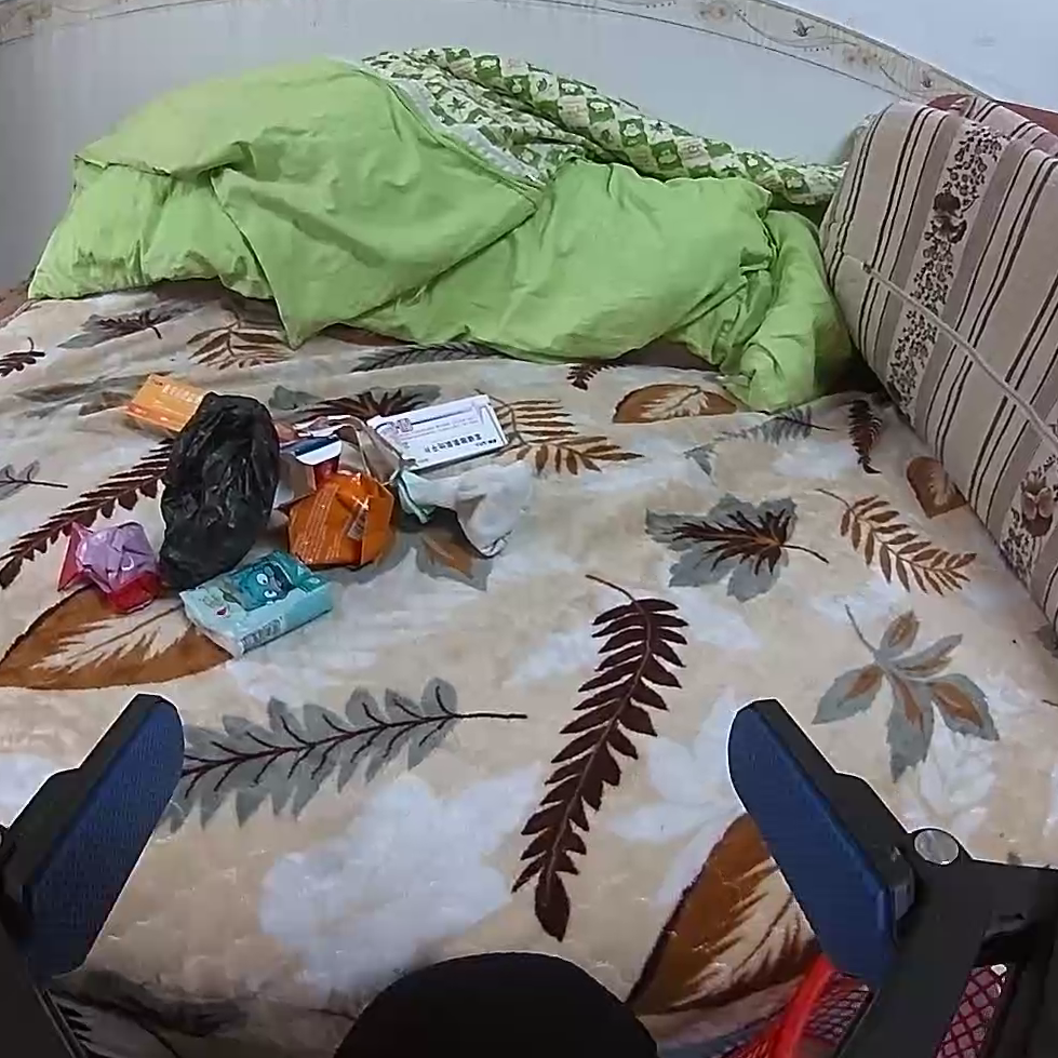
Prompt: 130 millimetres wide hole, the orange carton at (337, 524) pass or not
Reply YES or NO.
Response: YES

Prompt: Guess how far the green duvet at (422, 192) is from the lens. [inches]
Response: approx. 28.4 inches

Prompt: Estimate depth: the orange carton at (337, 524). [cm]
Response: approx. 41.1 centimetres

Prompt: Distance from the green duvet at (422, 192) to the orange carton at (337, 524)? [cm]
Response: approx. 49.2 centimetres

